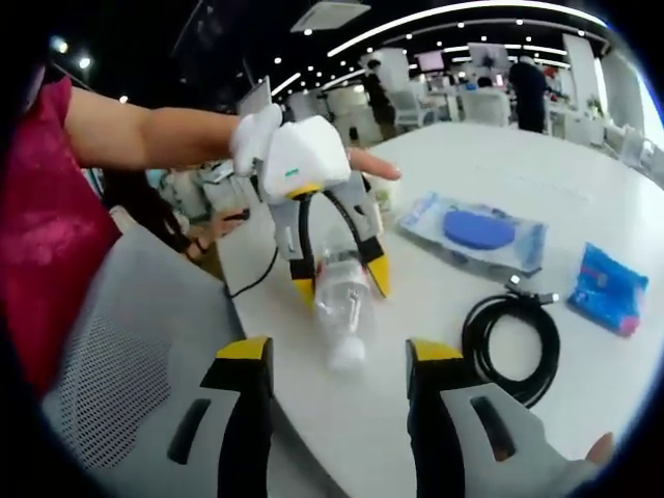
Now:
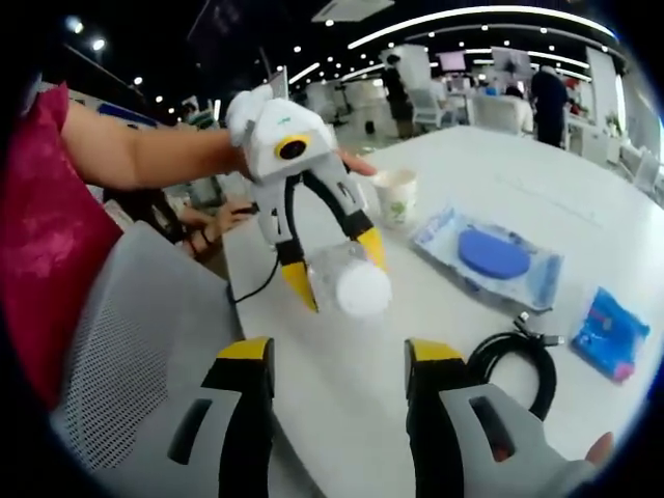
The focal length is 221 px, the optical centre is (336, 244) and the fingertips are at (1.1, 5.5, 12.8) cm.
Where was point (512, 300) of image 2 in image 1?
[500, 265]
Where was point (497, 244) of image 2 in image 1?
[481, 220]
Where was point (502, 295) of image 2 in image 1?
[490, 262]
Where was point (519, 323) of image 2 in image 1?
[510, 286]
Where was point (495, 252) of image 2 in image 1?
[480, 227]
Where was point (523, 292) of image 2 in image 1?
[511, 257]
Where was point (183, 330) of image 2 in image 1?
[182, 329]
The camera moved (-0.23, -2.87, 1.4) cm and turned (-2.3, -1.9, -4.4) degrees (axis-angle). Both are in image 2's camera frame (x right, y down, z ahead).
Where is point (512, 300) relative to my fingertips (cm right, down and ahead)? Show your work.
In image 1: (500, 265)
Lens distortion: too large to triangulate
Estimated depth ≈ 17.3 cm
Right of the camera ≈ 18.5 cm
Down from the camera ≈ 5.8 cm
Offset = (right, down, depth) - fingertips = (18.5, 5.8, 17.3) - (1.1, 5.5, 12.8) = (17.4, 0.3, 4.5) cm
Would the fingertips close on that exact spot? no
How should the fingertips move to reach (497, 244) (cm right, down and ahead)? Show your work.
In image 1: (481, 220)
Lens distortion: too large to triangulate
Estimated depth ≈ 24.0 cm
Right of the camera ≈ 21.6 cm
Down from the camera ≈ -0.1 cm
Offset = (right, down, depth) - fingertips = (21.6, -0.1, 24.0) - (1.1, 5.5, 12.8) = (20.5, -5.6, 11.2) cm
Would the fingertips close on that exact spot? no
